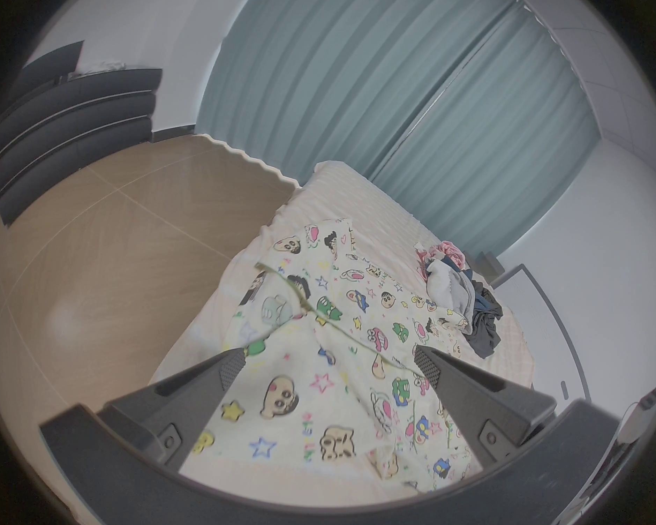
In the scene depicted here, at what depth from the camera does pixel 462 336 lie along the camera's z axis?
0.518m

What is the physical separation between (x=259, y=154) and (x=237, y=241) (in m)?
1.020

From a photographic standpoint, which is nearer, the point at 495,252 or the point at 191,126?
the point at 191,126

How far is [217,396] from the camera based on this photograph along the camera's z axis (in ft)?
0.206

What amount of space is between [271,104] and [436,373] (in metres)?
1.695

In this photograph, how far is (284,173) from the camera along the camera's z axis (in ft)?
4.830

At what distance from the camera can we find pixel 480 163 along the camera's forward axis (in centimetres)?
107.9

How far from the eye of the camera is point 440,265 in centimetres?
57.9

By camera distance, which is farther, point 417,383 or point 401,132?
point 401,132

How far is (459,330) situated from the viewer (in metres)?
0.523

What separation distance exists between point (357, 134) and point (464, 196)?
3.419 ft

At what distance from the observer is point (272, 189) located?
127.3cm

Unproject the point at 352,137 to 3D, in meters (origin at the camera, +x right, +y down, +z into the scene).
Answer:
(0.181, -0.940, 1.193)

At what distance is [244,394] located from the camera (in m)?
0.146

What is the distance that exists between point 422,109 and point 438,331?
141.2 cm

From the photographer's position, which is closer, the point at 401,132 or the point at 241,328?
the point at 241,328

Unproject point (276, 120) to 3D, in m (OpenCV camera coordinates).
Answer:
(-0.406, -1.116, 1.170)

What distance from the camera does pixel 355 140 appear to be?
120.2cm

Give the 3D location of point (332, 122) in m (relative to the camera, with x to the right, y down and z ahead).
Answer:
(0.030, -1.046, 1.139)

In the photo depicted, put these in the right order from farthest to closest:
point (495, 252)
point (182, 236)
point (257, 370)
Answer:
point (495, 252), point (182, 236), point (257, 370)

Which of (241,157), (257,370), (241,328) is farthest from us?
(241,157)

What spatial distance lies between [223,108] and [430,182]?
1.834 meters

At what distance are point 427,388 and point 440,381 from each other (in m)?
0.311
